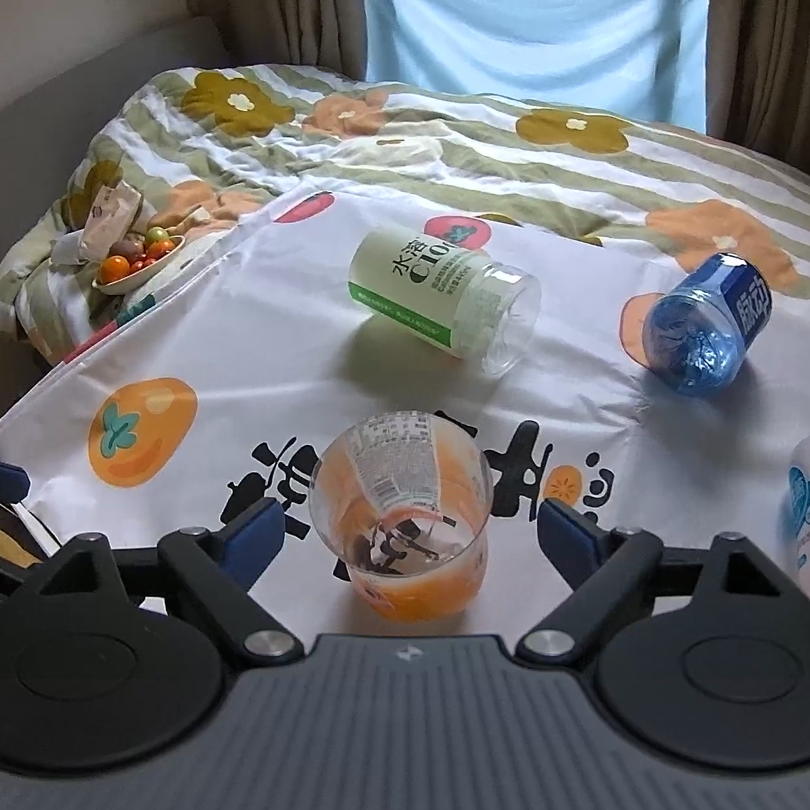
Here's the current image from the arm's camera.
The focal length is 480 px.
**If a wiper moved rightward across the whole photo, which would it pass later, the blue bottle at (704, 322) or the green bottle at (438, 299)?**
The blue bottle.

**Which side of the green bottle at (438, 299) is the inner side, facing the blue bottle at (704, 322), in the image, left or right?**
Right.

